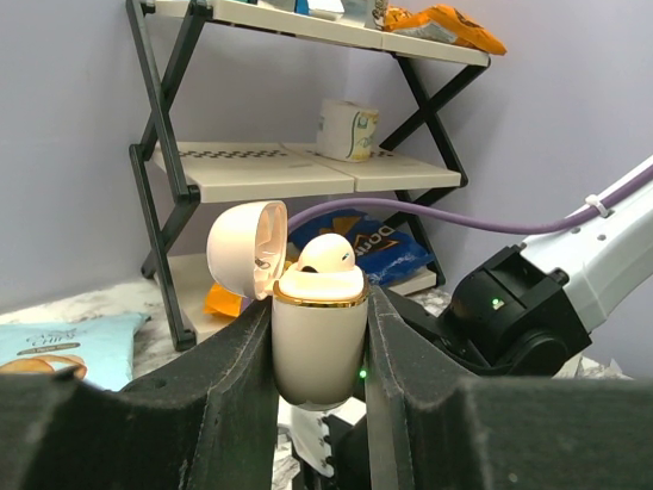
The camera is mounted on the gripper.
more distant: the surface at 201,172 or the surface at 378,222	the surface at 378,222
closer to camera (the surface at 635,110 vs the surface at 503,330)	the surface at 503,330
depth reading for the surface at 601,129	71.9 centimeters
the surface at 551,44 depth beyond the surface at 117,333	16.9 centimeters
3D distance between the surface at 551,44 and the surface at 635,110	17.3 centimeters
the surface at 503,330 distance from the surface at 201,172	45.7 centimeters
